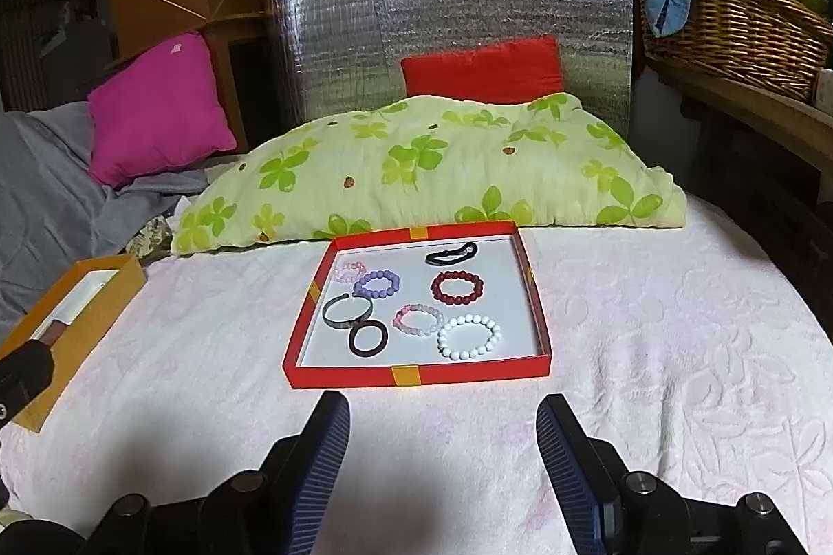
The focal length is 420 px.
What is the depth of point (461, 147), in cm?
64.4
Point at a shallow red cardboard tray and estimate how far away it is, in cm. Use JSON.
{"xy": [521, 367], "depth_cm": 38.7}
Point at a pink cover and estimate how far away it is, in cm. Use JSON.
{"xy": [158, 115], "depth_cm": 76.3}
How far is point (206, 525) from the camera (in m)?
0.061
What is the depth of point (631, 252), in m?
0.566
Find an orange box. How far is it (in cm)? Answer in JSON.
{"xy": [97, 314], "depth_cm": 50.8}
